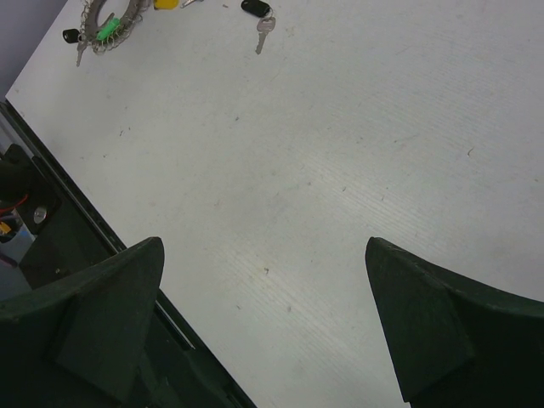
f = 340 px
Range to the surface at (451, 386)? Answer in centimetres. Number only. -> 8.1
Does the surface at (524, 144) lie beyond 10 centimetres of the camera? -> yes
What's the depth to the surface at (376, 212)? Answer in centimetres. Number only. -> 31.9
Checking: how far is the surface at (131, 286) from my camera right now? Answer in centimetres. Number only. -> 11.3
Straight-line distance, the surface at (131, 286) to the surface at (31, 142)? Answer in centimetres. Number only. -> 62.4
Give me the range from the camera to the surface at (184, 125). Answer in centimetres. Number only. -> 44.8
